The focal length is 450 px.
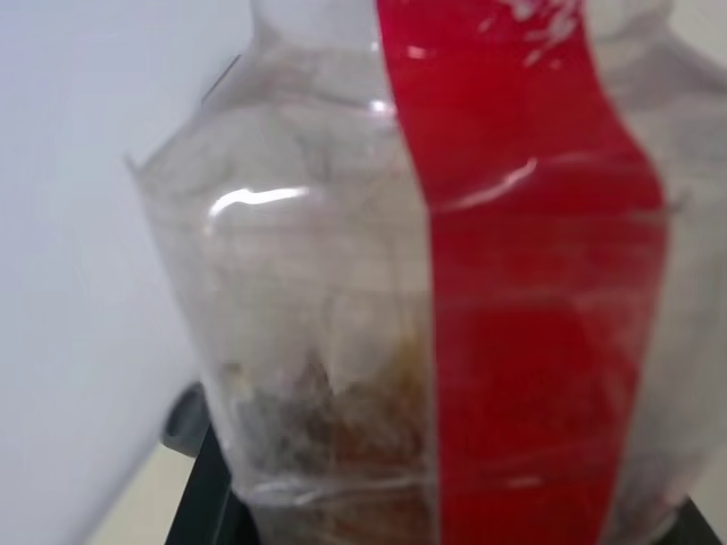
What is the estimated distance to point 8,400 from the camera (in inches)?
16.99

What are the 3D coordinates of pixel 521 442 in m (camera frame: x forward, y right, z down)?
(0.079, 0.028, 0.030)

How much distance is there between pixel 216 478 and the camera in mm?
70

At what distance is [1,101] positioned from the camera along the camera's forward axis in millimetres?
394

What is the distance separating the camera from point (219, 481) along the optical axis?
0.223ft

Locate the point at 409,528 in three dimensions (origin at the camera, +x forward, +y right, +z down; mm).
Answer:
(50, 5, 29)

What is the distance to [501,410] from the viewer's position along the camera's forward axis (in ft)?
0.329

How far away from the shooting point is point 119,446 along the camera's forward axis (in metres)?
0.487

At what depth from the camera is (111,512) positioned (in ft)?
1.603

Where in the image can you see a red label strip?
[523,285]

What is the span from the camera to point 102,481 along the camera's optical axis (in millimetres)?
484

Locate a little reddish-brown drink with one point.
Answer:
(331, 421)

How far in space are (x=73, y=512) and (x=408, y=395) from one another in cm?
56.9
